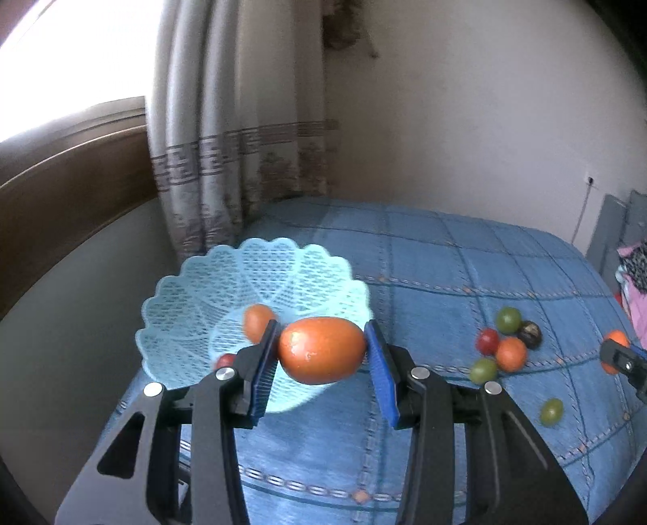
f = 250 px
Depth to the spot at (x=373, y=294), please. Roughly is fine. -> Its depth is about 30 cm.
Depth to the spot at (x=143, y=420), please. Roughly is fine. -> Its depth is about 5 cm.
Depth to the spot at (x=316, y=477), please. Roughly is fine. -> Its depth is about 13 cm.
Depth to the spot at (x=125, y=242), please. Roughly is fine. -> Its depth is about 26 cm.
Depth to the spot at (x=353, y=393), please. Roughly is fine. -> Its depth is about 20 cm.
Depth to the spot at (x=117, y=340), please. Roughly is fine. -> Its depth is about 25 cm.
